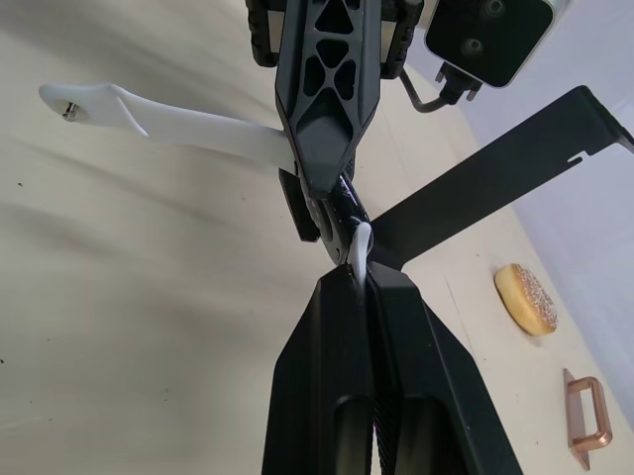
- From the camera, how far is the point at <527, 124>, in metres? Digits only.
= 0.200
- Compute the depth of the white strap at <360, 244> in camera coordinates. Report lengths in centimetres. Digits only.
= 8.8
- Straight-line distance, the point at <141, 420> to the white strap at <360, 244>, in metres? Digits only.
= 0.110
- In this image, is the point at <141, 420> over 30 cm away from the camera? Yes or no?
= no
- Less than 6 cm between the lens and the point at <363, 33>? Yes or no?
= no
